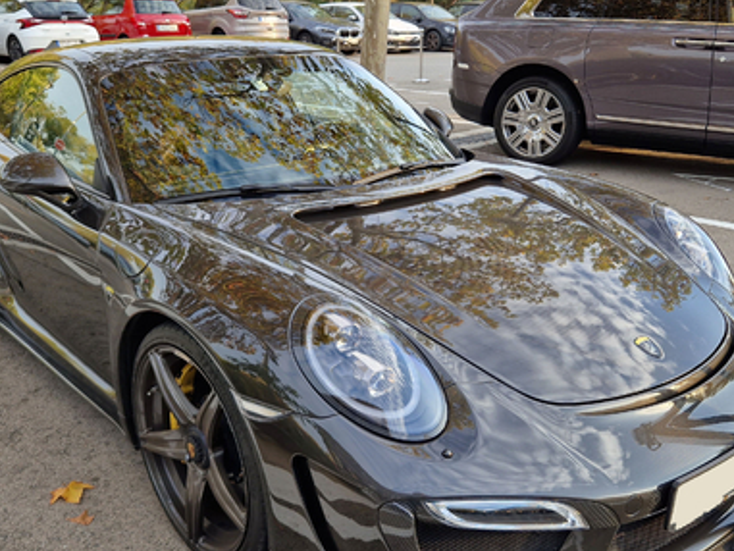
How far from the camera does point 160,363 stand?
2.42 meters

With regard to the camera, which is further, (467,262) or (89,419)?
(89,419)

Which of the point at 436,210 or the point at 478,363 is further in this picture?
the point at 436,210

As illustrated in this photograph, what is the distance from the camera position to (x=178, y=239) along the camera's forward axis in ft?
8.17

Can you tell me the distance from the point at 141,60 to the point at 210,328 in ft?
4.72

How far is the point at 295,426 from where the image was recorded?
1931 mm

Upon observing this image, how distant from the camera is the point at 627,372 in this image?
2095 millimetres

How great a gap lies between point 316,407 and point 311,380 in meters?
0.07

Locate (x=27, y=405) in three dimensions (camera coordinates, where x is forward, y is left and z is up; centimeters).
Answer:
(337, 133, -51)

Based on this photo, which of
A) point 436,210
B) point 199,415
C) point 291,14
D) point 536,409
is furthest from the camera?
point 291,14

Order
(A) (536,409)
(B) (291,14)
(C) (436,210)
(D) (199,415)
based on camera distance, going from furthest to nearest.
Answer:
1. (B) (291,14)
2. (C) (436,210)
3. (D) (199,415)
4. (A) (536,409)

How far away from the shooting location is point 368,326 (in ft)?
6.85

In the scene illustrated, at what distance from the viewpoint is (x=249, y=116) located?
304 cm

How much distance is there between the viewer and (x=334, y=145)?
10.3ft

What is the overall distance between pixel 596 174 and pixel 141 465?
17.5 ft

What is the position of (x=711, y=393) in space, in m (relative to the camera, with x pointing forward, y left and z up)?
(2.12, -0.85, -0.29)

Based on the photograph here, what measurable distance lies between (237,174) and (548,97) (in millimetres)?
5073

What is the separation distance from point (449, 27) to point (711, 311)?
74.9ft

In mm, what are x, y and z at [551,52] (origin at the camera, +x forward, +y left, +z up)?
(7217, -1558, 1874)

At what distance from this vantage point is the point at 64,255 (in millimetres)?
2892

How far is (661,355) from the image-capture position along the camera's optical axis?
2.19 metres

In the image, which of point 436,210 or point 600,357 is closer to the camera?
point 600,357

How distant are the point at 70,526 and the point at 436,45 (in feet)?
76.5
